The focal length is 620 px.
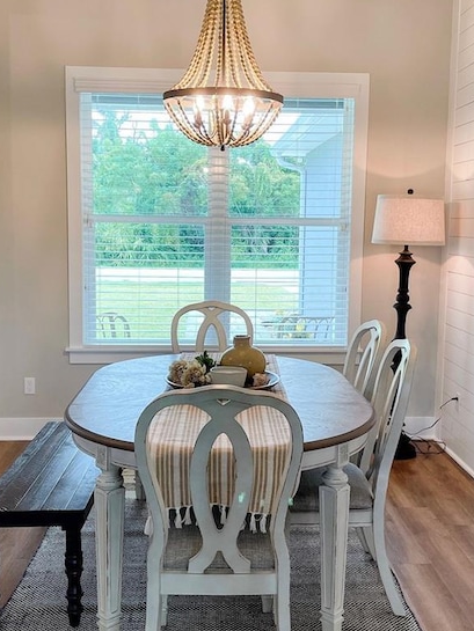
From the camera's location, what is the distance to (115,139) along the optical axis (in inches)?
147

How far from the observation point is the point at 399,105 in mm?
3774

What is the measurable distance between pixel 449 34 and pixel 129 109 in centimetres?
199

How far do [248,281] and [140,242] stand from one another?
0.71 m

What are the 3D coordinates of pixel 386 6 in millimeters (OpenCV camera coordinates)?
(897, -1855, 3686)

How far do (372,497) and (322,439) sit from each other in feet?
1.59

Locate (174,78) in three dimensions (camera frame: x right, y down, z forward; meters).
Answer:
(-0.37, -1.41, 3.67)

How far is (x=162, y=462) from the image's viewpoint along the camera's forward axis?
5.62 feet

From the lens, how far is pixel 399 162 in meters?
3.82

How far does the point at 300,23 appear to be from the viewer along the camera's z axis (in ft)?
12.1

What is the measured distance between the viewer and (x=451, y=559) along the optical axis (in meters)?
2.61

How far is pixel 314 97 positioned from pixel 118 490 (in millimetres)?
2714

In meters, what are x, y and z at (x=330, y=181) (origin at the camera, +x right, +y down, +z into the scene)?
(0.58, -0.83, 3.83)

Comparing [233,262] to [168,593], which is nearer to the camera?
[168,593]

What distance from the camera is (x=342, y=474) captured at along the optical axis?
6.38ft

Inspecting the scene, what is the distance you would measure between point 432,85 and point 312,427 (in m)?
2.70

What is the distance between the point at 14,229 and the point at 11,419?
1.18 m

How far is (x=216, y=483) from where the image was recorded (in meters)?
1.73

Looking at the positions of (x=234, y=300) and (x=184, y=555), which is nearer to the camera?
(x=184, y=555)

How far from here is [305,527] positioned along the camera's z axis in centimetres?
213

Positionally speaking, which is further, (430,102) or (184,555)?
(430,102)
